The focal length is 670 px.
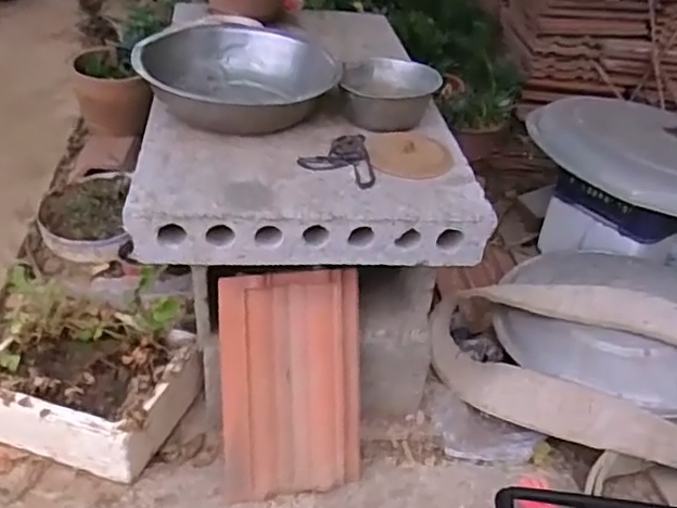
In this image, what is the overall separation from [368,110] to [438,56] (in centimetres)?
114.9

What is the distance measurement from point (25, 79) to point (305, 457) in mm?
1628

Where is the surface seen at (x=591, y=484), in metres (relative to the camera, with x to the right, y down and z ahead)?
(0.392, 0.356, 1.039)

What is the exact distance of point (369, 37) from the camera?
1.531 metres

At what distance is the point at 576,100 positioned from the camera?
1.618m

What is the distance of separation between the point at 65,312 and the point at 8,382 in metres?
0.147

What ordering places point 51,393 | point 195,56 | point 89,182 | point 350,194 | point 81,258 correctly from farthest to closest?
point 89,182 → point 81,258 → point 195,56 → point 51,393 → point 350,194

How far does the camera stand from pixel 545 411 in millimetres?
1143

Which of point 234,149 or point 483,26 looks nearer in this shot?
point 234,149

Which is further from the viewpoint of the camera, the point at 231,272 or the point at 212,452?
the point at 212,452

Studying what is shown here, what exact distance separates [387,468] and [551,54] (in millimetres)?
1557

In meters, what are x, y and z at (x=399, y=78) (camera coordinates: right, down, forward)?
(0.106, -0.303, 1.163)

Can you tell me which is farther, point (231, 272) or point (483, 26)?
point (483, 26)

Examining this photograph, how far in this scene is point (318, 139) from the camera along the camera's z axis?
108.1 centimetres

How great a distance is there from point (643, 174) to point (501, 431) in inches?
25.95

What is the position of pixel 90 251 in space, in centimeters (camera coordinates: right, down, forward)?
(-53.1, -0.6, 143.8)

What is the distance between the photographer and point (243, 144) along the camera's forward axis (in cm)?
104.0

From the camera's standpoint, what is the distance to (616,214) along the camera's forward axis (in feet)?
4.853

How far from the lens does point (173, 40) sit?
1123mm

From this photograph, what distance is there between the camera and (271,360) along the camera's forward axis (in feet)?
3.286

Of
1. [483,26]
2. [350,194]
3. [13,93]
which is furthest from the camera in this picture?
[483,26]

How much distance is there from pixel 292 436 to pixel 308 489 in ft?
0.275

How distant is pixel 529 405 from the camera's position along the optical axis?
115.2 cm
